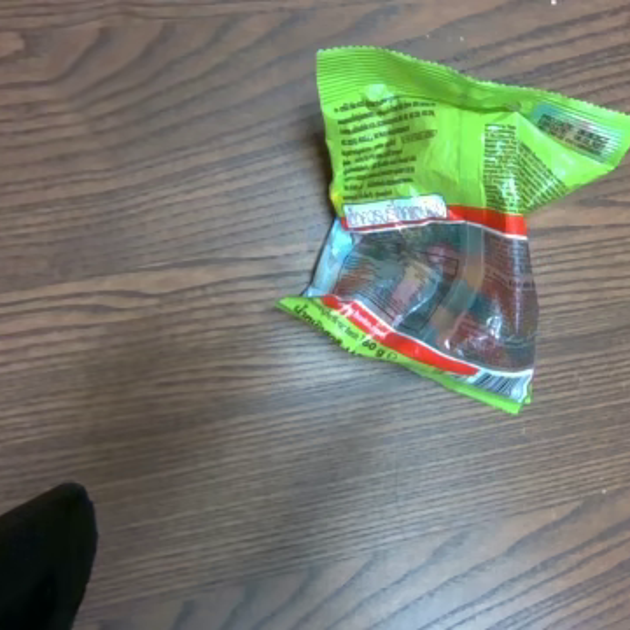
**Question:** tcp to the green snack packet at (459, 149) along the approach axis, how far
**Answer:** 18.4 cm.

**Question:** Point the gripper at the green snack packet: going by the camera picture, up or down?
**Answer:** Up.

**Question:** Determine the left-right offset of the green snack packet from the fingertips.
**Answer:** Right: 3.2 cm.

